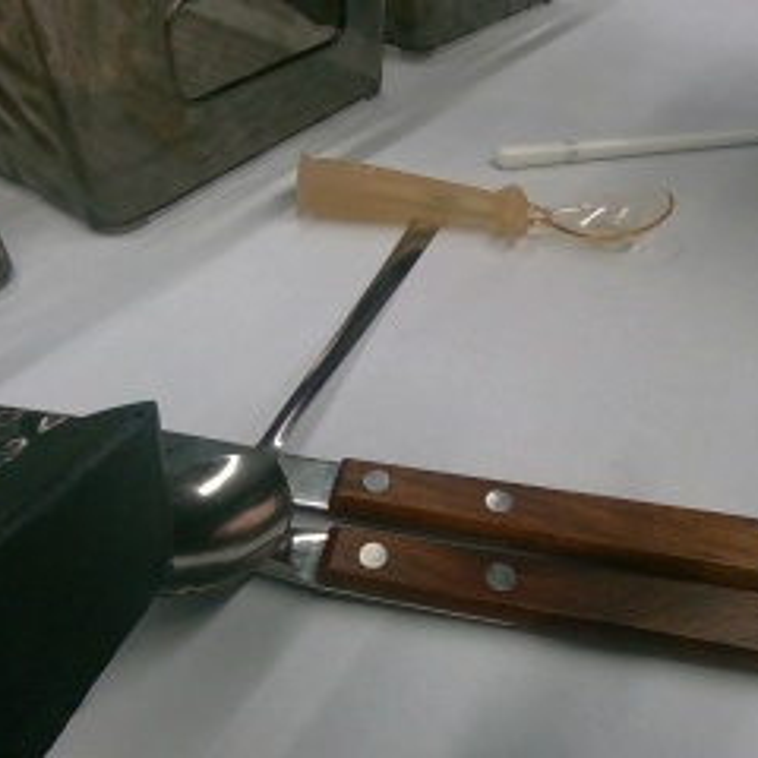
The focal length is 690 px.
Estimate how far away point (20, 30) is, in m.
0.178
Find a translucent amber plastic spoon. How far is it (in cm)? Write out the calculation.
Location: (352, 191)
Endpoints: (297, 184), (661, 223)
Span in pixels = sqrt((661 - 297)**2 + (223 - 184)**2) = 366 px
Physical span ~ 13.4 cm
Depth = focal length * physical span / span in pixels = 690 * 13.4 / 366 = 25.3 cm
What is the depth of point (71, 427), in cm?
7.6
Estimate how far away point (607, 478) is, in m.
0.174
